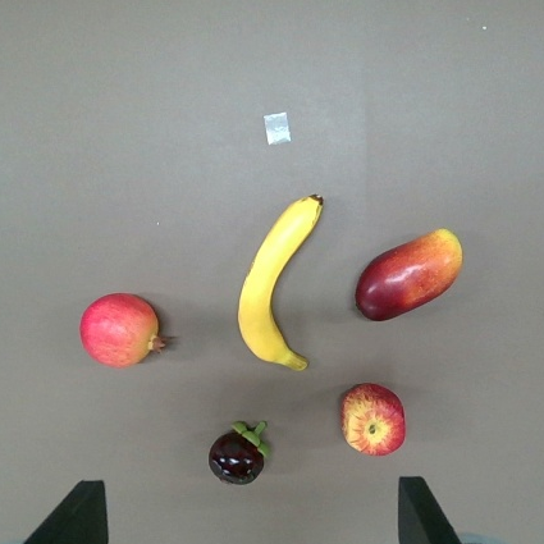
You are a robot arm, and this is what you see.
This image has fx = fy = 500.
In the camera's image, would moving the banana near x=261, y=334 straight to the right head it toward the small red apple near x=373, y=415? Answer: yes
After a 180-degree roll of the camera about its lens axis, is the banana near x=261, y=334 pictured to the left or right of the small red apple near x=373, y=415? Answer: right
